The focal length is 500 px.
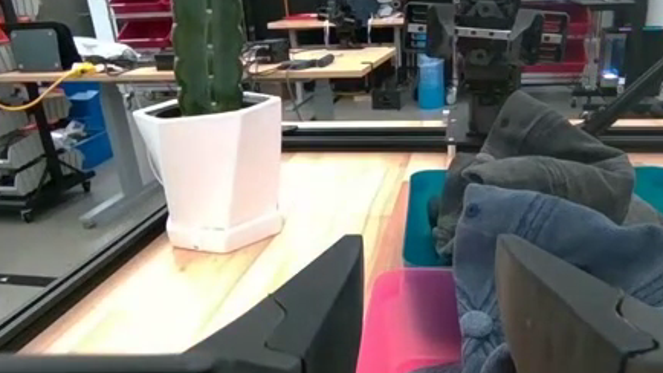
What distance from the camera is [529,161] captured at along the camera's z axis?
0.333 meters

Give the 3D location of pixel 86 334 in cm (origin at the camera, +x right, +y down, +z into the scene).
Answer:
(-19.8, 12.0, 42.8)

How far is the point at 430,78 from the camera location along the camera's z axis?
10.806 feet

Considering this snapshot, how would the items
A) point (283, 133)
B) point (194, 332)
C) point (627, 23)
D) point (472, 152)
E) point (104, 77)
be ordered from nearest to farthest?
1. point (194, 332)
2. point (472, 152)
3. point (283, 133)
4. point (104, 77)
5. point (627, 23)

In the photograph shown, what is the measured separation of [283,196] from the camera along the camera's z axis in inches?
26.35

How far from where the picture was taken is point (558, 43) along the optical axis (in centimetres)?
54.3

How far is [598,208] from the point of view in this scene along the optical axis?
0.327 meters

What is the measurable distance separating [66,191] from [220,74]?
12.318 feet

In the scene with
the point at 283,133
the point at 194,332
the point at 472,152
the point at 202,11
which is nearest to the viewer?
the point at 194,332

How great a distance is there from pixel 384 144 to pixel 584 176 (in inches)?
19.53

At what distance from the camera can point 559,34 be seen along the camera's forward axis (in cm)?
53.9

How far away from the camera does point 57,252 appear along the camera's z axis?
2.941 m

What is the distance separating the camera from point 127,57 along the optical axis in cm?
281.8

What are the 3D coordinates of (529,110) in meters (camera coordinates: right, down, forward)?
(0.180, -0.069, 0.430)

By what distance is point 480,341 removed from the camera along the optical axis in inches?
9.76

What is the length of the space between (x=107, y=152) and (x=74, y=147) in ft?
1.216

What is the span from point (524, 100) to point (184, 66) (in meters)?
0.333

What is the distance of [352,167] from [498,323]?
1.671ft

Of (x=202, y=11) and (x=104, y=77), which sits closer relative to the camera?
(x=202, y=11)

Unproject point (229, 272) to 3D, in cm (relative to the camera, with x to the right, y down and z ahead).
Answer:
(-9.7, 8.3, 49.6)

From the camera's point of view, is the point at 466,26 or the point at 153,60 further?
the point at 153,60

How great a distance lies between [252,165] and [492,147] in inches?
9.47

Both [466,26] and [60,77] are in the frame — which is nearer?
[466,26]
